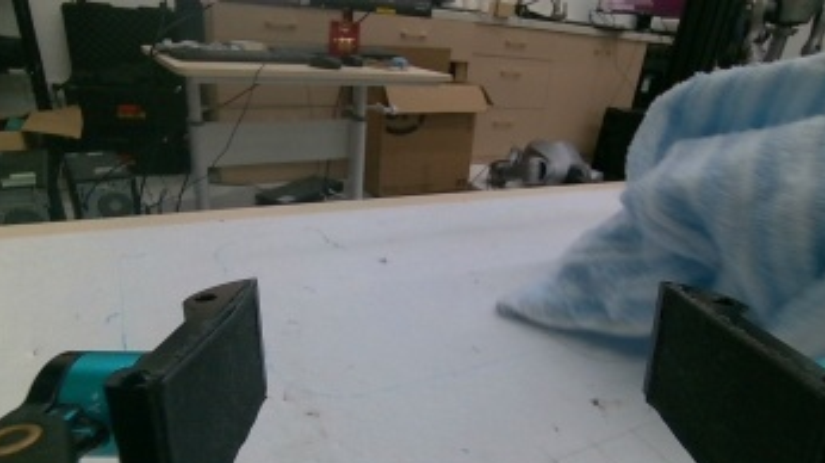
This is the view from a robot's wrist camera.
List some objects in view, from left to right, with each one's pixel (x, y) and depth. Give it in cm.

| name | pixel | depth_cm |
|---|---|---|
| black computer tower | [101, 182] | 138.0 |
| white standing desk | [211, 144] | 169.0 |
| beige drawer cabinet | [318, 32] | 205.8 |
| beige drawer cabinet | [377, 29] | 217.3 |
| cardboard box | [425, 146] | 238.3 |
| beige drawer cabinet | [540, 84] | 271.0 |

